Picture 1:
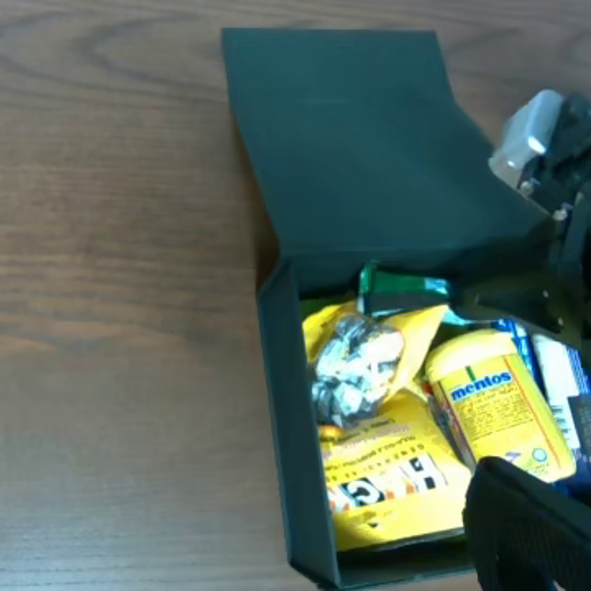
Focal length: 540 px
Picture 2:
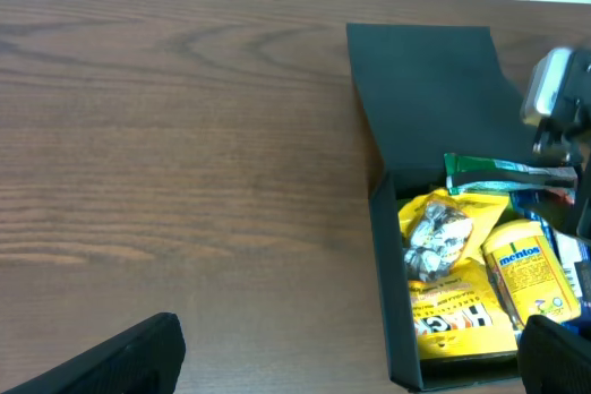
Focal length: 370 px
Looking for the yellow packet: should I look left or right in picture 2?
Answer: Right.
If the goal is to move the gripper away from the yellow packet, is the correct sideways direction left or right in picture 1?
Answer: Left.
